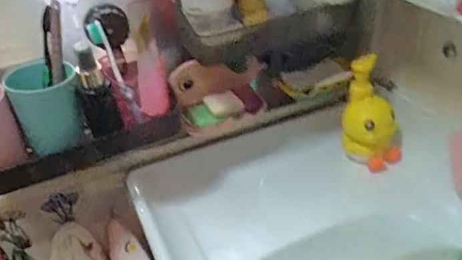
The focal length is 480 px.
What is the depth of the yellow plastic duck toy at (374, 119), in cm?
72.7
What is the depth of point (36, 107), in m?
0.548
